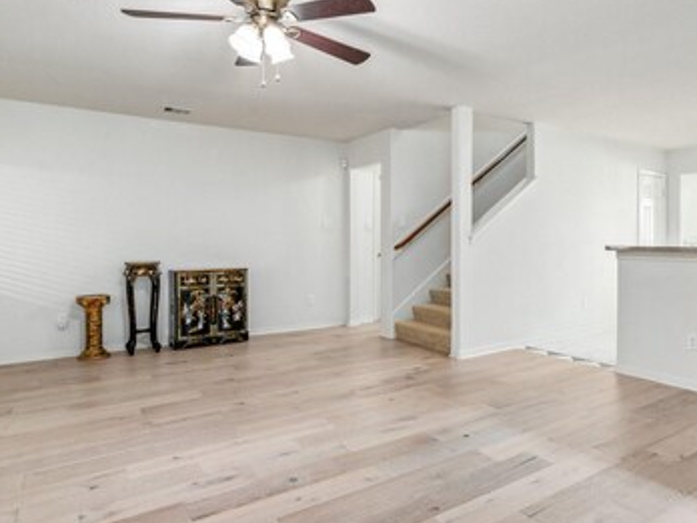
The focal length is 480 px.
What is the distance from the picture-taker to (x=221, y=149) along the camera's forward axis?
5.74 meters

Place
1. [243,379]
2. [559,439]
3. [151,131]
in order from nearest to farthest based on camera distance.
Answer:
1. [559,439]
2. [243,379]
3. [151,131]

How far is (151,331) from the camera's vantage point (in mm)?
5353

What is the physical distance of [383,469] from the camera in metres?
2.49

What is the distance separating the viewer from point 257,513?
221 centimetres

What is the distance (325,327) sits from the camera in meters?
6.36

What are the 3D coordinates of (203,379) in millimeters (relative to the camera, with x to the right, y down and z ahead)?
(-1122, 946, 4247)

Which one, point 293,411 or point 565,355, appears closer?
point 293,411

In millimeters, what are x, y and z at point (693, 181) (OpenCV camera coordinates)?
(4996, -1156, 6218)

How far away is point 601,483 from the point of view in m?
2.18

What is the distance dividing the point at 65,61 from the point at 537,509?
4.09 meters

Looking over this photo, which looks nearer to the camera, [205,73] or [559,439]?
[559,439]

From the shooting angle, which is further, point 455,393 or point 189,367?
point 189,367

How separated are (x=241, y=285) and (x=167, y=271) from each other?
0.77m

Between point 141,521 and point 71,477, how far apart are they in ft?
2.21

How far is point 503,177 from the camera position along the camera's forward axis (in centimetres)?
625

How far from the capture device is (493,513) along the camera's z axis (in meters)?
2.03

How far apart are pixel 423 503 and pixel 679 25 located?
2869 mm

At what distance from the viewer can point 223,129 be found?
18.8 feet

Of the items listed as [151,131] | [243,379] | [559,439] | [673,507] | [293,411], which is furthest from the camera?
[151,131]

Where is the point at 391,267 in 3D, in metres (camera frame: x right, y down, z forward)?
(0.55, 0.06, 5.64)

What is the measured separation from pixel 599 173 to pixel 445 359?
3.10 m

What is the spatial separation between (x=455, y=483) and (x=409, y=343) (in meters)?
3.03
